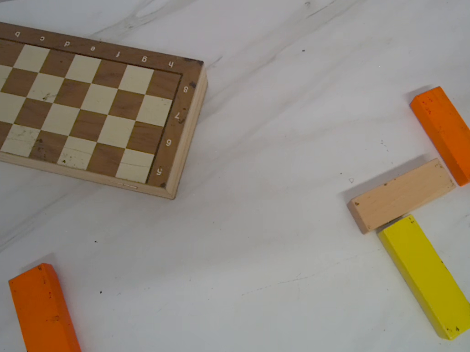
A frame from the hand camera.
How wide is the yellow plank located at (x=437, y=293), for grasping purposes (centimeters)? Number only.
3.2
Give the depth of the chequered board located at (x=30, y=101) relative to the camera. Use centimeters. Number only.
27.0
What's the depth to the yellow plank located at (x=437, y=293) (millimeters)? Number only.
238
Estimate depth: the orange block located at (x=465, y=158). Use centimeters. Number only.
27.2
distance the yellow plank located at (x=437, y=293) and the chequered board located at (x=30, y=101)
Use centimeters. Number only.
37.2
